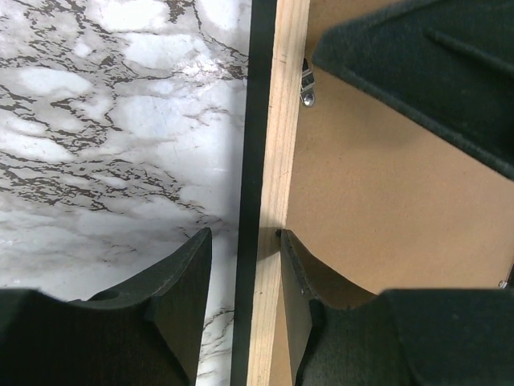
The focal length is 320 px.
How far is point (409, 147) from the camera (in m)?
0.19
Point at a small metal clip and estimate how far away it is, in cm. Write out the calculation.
Position in the image: (307, 98)
Opposite edges: (307, 63), (307, 106)
Size in the image = 106 − 63 = 43 px
Real size ≈ 1.8 cm
Distance from the camera = focal length × real size / size in the image = 320 × 1.8 / 43 = 13.4 cm
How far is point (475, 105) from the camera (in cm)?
9.5
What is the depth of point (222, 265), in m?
0.16
